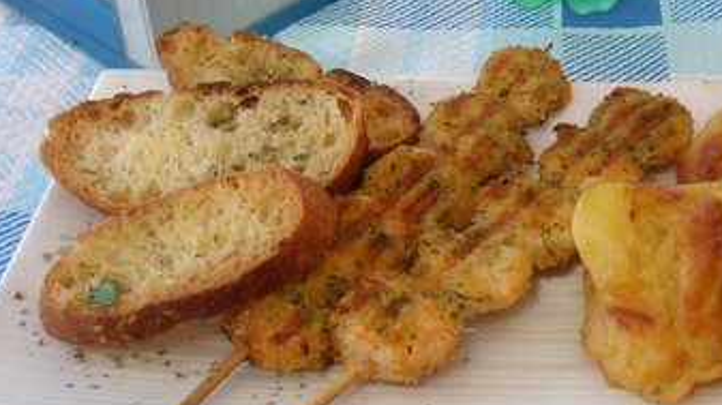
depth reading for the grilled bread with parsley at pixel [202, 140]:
19.5 inches
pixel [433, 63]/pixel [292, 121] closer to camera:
Pixel [292, 121]
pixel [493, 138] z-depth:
19.9 inches
